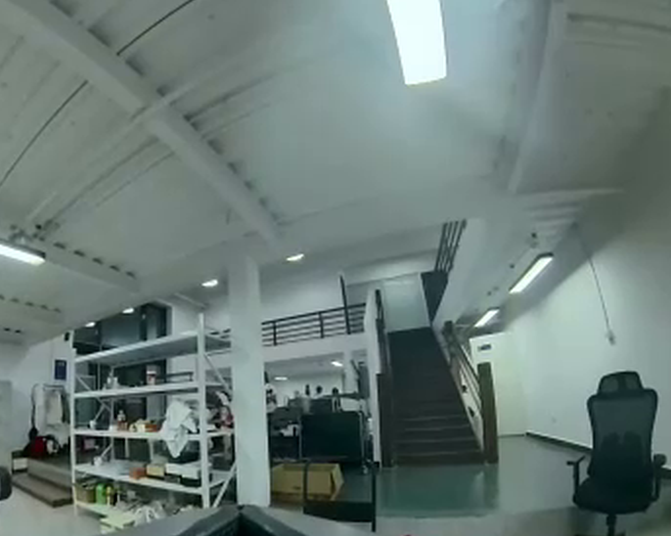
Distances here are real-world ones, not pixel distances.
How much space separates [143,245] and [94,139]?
1369mm

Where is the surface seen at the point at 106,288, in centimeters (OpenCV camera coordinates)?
(-299.5, 9.4, 322.4)

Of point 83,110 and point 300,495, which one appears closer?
point 83,110

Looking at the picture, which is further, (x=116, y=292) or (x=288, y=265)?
(x=288, y=265)

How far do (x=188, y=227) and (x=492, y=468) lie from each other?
14.067ft

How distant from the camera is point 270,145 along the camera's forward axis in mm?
2039

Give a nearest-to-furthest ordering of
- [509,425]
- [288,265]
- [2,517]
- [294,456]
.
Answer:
[2,517] < [294,456] < [509,425] < [288,265]

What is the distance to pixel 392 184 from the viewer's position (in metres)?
2.632

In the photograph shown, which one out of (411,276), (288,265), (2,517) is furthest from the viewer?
(411,276)

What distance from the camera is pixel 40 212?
1.762 metres

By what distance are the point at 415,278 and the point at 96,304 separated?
9036 mm

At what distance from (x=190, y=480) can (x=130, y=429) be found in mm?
897

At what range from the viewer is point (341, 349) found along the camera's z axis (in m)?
8.217

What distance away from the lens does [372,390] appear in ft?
13.099

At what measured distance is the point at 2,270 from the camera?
2.114m

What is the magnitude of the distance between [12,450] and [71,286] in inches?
151.02

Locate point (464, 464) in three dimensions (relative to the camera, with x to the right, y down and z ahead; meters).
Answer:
(1.842, 2.356, 3.328)

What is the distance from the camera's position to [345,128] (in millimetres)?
2036

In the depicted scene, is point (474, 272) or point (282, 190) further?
point (474, 272)

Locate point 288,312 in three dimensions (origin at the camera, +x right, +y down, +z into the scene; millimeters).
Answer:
(-1429, 1336, 9182)

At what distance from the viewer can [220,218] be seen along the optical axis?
103.50 inches

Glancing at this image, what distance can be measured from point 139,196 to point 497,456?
4.839 metres

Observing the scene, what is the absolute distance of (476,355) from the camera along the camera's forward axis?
5.923m
